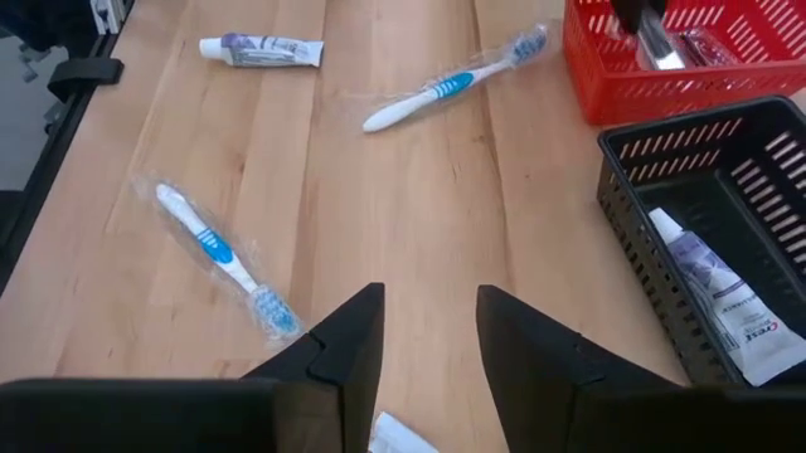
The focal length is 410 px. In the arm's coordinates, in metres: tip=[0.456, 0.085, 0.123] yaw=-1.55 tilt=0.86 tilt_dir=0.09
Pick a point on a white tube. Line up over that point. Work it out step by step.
White tube: pixel (765, 347)
Going straight down, the gripper lands at: (439, 377)
Offset right in the image ≈ 0.166 m
Offset up in the image ≈ 0.010 m
Image right, in the arm's axes = (cos(yaw), sin(yaw)) = (cos(-1.55), sin(-1.55)) = (0.021, -1.000)
Image up, in the arm's axes = (-sin(yaw), cos(yaw)) = (1.000, 0.021)
Move = offset right * image right + offset up * image up = 0.166 * (0.021, -1.000) + 0.010 * (1.000, 0.021) = (0.013, -0.166) m
New position = tip + move = (0.456, 0.085) + (0.013, -0.166) = (0.469, -0.081) m
Length of the move = sqrt(0.013^2 + (-0.166)^2) = 0.167 m
Lined up already (within 0.02 m)? 0.167 >= 0.02, so no
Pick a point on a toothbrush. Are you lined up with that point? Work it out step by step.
Toothbrush: pixel (530, 43)
Going straight down, the gripper lands at: (439, 377)
Offset right in the image ≈ 0.086 m
Offset up in the image ≈ 0.255 m
Image right, in the arm's axes = (cos(yaw), sin(yaw)) = (cos(-1.55), sin(-1.55)) = (0.021, -1.000)
Image up, in the arm's axes = (-sin(yaw), cos(yaw)) = (1.000, 0.021)
Move = offset right * image right + offset up * image up = 0.086 * (0.021, -1.000) + 0.255 * (1.000, 0.021) = (0.257, -0.081) m
New position = tip + move = (0.456, 0.085) + (0.257, -0.081) = (0.713, 0.004) m
Length of the move = sqrt(0.257^2 + (-0.081)^2) = 0.269 m
Lined up (within 0.02 m)? 0.269 >= 0.02, so no
